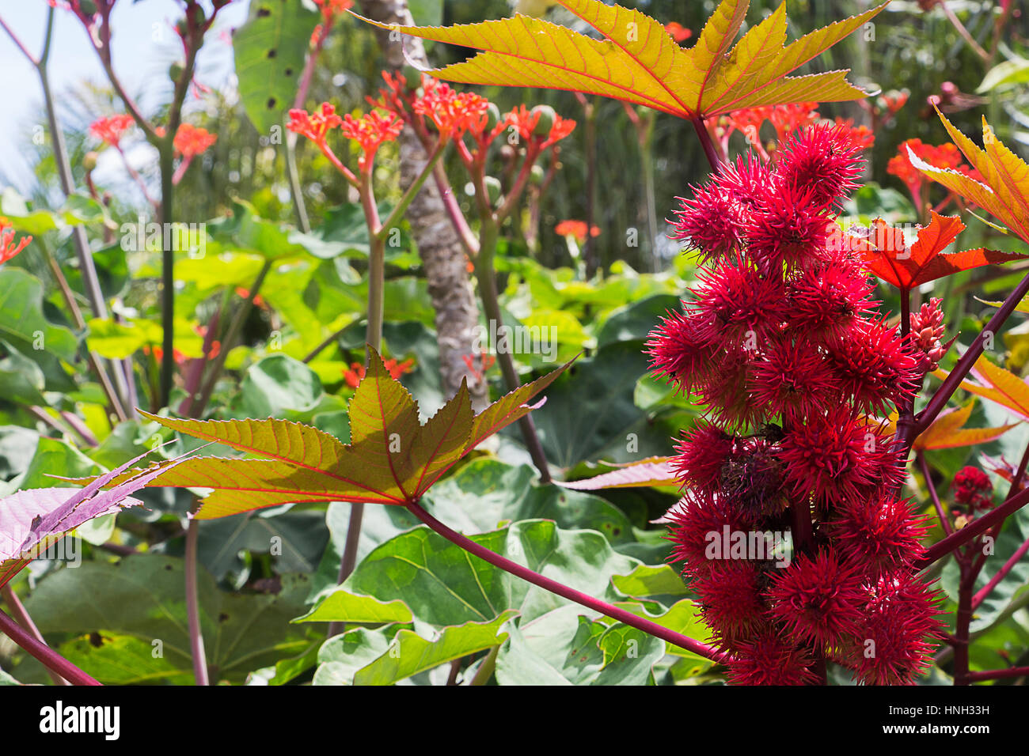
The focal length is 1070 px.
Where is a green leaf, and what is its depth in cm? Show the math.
Pixel: (484, 580)
Opposite edges: (343, 584), (636, 561)
Size in pixels = √((636 - 343)² + (584 - 561)²) = 294 px
Actual size ≈ 13.1 cm
Depth = focal length × actual size / size in pixels = 1070 × 13.1 / 294 = 47.7 cm
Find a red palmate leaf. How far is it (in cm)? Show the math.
Pixel: (630, 476)
Opposite edges: (558, 485), (673, 470)
Size in pixels = √((673 - 558)² + (485 - 470)²) = 116 px
Actual size ≈ 4.2 cm
Depth = focal length × actual size / size in pixels = 1070 × 4.2 / 116 = 38.7 cm
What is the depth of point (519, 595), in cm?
47.6
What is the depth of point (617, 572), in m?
0.472
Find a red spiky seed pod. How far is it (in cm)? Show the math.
Pixel: (839, 457)
Opposite edges: (779, 451), (902, 467)
Size in pixels = √((902 - 779)² + (467 - 451)²) = 124 px
Actual size ≈ 3.5 cm
Depth = focal length × actual size / size in pixels = 1070 × 3.5 / 124 = 30.2 cm
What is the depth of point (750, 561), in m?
0.314
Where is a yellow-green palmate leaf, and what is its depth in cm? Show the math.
Pixel: (338, 465)
Opposite edges: (115, 481), (569, 363)
Size in pixels = √((569 - 115)² + (481 - 363)²) = 469 px
Actual size ≈ 14.9 cm
Depth = focal length × actual size / size in pixels = 1070 × 14.9 / 469 = 34.0 cm
